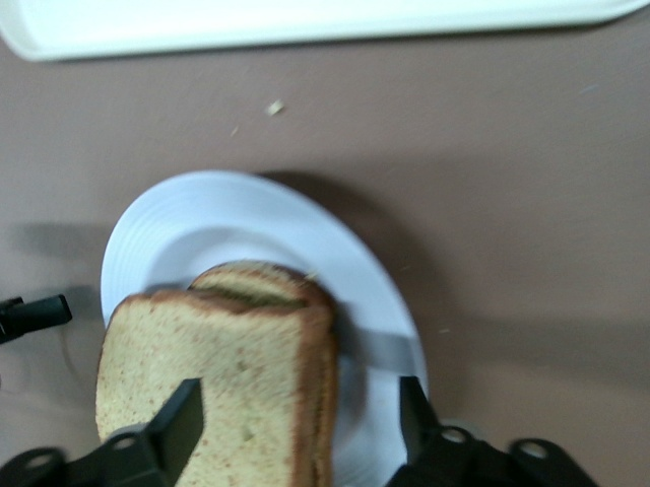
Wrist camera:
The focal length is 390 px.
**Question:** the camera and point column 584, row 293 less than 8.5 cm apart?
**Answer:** No

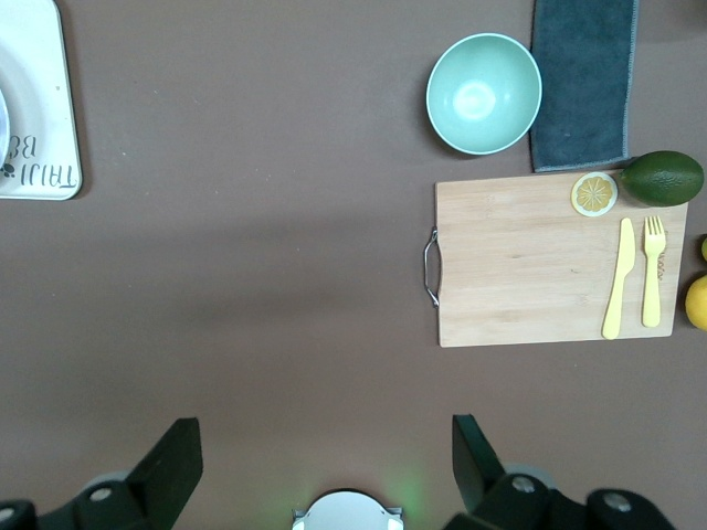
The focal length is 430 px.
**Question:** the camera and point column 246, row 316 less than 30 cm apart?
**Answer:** No

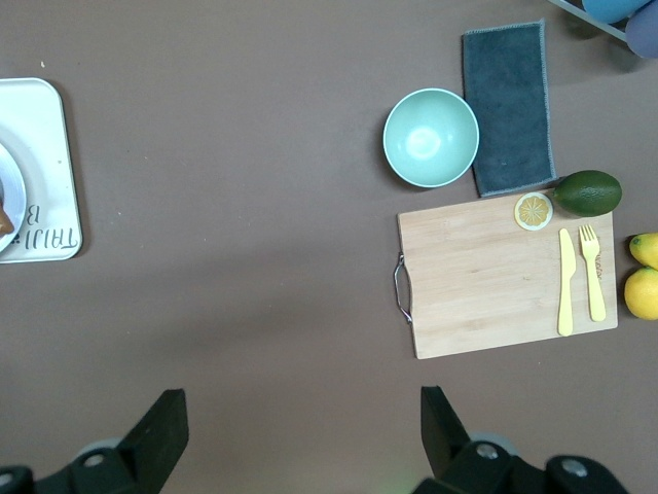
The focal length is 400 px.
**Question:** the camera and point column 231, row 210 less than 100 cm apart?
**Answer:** Yes

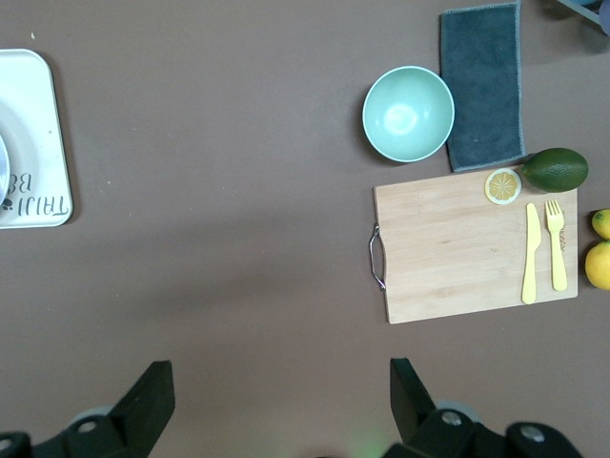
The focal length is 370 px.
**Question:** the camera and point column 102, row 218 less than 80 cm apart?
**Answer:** Yes

